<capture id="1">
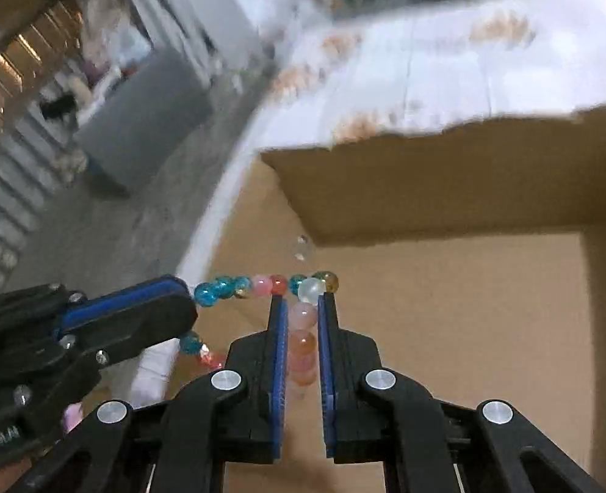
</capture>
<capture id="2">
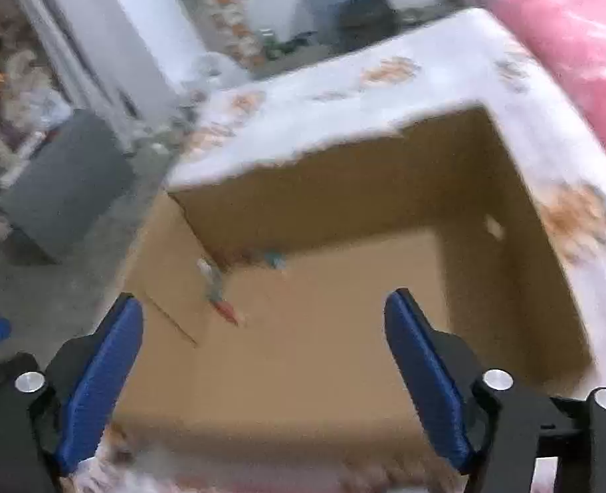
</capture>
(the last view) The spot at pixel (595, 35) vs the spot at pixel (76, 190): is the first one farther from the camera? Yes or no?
No.
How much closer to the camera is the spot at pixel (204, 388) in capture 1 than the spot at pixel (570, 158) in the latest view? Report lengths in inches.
8in.
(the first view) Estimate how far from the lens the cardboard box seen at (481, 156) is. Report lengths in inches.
7in.
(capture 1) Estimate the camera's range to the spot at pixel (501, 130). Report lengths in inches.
6in.
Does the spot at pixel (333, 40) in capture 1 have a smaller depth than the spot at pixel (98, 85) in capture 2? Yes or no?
Yes.
